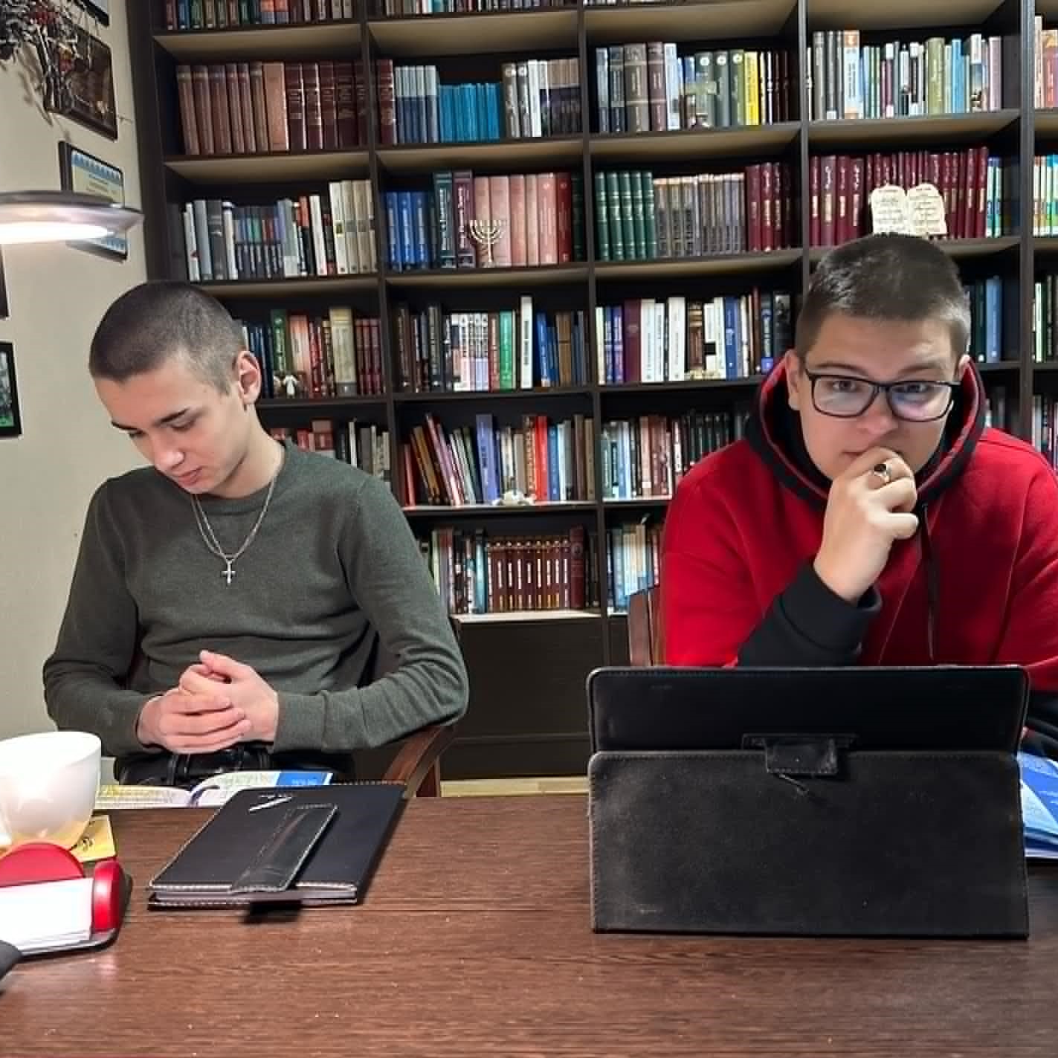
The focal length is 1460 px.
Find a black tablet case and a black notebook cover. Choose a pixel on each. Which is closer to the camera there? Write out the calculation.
Black tablet case: pixel (807, 801), depth ≈ 90.8 cm
Black notebook cover: pixel (283, 847), depth ≈ 105.7 cm
Depths: 90.8 < 105.7
Answer: black tablet case
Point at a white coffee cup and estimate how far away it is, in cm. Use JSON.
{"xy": [29, 790], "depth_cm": 105.9}
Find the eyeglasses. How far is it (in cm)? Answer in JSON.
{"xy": [892, 390], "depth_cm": 131.5}
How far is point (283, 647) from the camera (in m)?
1.72
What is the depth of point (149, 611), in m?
1.73
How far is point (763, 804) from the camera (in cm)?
91.1
